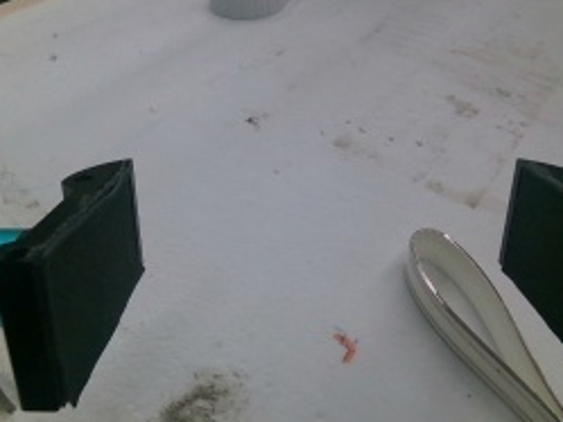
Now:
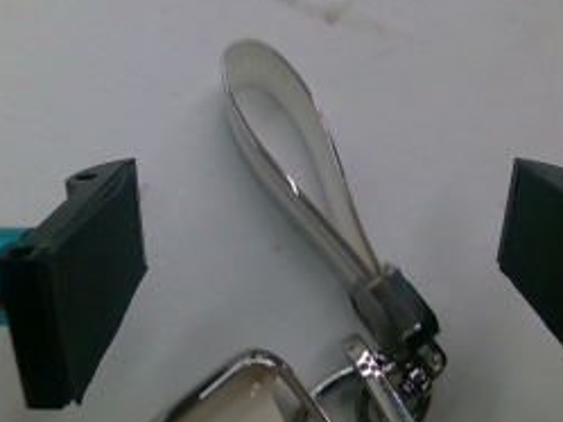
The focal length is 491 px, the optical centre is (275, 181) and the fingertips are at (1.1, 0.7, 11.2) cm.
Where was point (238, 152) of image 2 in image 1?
[422, 314]
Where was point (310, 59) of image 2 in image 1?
[464, 238]
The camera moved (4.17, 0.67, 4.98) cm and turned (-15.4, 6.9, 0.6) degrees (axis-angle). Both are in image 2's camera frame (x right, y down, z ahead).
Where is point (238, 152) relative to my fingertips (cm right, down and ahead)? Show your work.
In image 1: (422, 314)
Lens distortion: small
With the camera's turn undone = (422, 314) rotated by (15.4, -6.9, -0.6) degrees = (356, 176)
Parallax in x = 356 - 238 = 118 px
Pixels from centre = 356 - 275 = 81 px
Depth = (focal length * move right - pixels from centre * move ahead) / parallax = (491 * 4.17 - 81 * 4.98) / 118 = (2047.47 - 403.38) / 118 = 1644.09 / 118 = 13.9 cm
Right of the camera = (x - centre x) * depth / focal length = (238 - 275) * 13.9 / 491 = -1.0 cm
Down from the camera = (y - centre y) * depth / focal length = (152 - 181) * 13.9 / 491 = -0.8 cm
Offset = (right, down, depth) - fingertips = (-1.0, -0.8, 13.9) - (1.1, 0.7, 11.2) = (-2.1, -1.5, 2.7) cm
If I closed now, would that point be between the fingertips? no
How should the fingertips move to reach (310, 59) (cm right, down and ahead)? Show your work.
In image 1: (464, 238)
Lens distortion: small
With the camera's turn undone = (464, 238) rotated by (15.4, -6.9, -0.6) degrees = (399, 104)
Parallax in x = 399 - 310 = 89 px
Pixels from centre = 399 - 275 = 124 px
Depth = (focal length * move right - pixels from centre * move ahead) / parallax = (491 * 4.17 - 124 * 4.98) / 89 = (2047.47 - 617.52) / 89 = 1429.95 / 89 = 16.1 cm
Right of the camera = (x - centre x) * depth / focal length = (310 - 275) * 16.1 / 491 = 1.1 cm
Down from the camera = (y - centre y) * depth / focal length = (59 - 181) * 16.1 / 491 = -4.0 cm
Offset = (right, down, depth) - fingertips = (1.1, -4.0, 16.1) - (1.1, 0.7, 11.2) = (0.0, -4.7, 4.9) cm
If I closed now, would that point be between the fingertips? no
